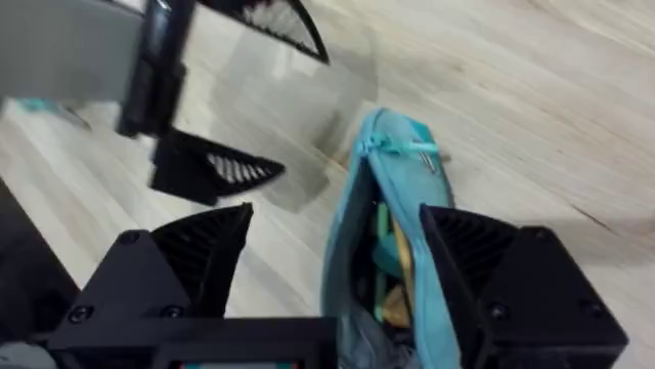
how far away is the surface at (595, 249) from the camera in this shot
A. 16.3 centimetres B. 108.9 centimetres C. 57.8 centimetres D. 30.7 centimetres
D. 30.7 centimetres

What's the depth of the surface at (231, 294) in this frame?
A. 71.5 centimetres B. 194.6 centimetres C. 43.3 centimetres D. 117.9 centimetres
C. 43.3 centimetres

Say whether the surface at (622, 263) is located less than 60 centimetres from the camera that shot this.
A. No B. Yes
B. Yes

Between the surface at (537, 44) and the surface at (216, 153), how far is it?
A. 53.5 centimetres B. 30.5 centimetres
B. 30.5 centimetres

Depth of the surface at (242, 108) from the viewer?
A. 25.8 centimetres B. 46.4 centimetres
B. 46.4 centimetres

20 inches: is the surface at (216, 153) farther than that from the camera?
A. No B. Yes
A. No

